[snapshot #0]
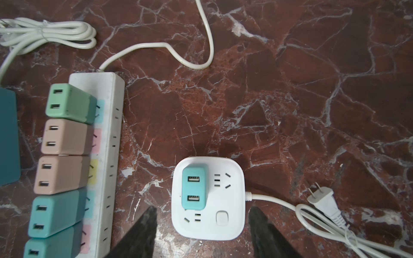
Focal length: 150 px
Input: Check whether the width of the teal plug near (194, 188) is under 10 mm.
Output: No.
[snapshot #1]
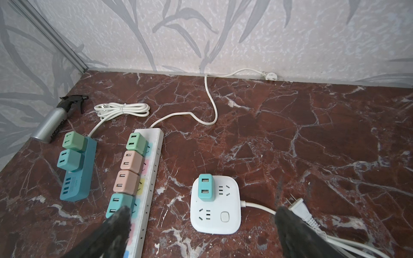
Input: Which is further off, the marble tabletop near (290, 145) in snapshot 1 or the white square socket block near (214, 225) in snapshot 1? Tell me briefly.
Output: The marble tabletop, by depth.
